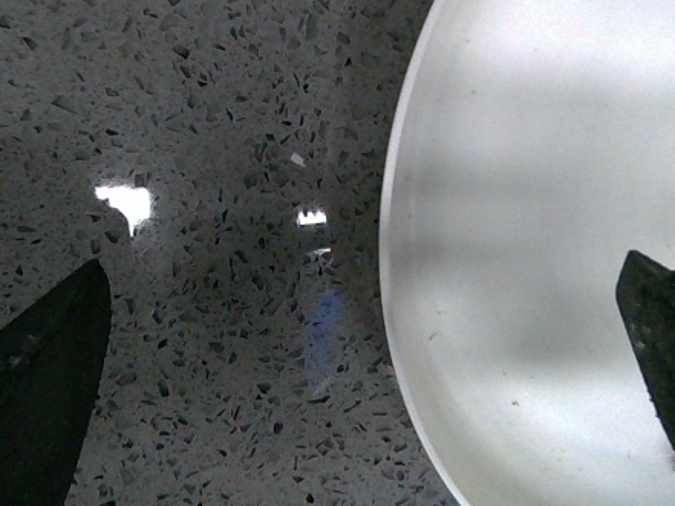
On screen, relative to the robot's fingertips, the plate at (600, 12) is higher.
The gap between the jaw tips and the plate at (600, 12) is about 7 centimetres.
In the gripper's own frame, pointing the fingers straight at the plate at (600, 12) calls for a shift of 5 centimetres right and 3 centimetres up.
